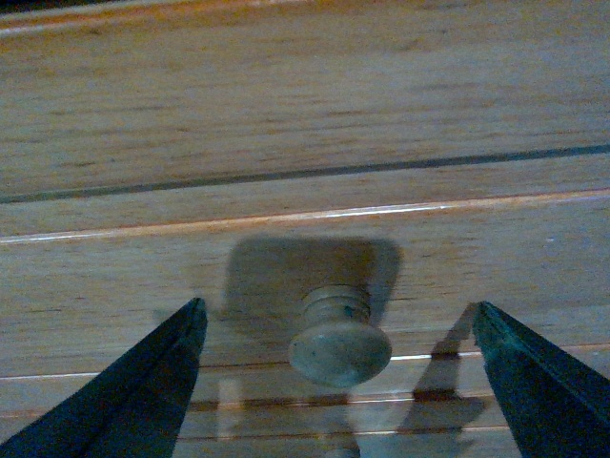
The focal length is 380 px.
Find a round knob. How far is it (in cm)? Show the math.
Pixel: (339, 352)
Edge pixels: (330, 384), (358, 289)
Apparent size = √((358 − 330)² + (384 − 289)²) = 99 px
True size ≈ 2.4 cm
Distance = focal length × true size / apparent size = 380 × 2.4 / 99 = 9.2 cm
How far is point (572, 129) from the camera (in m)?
0.068
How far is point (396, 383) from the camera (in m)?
0.140
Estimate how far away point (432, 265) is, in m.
0.091
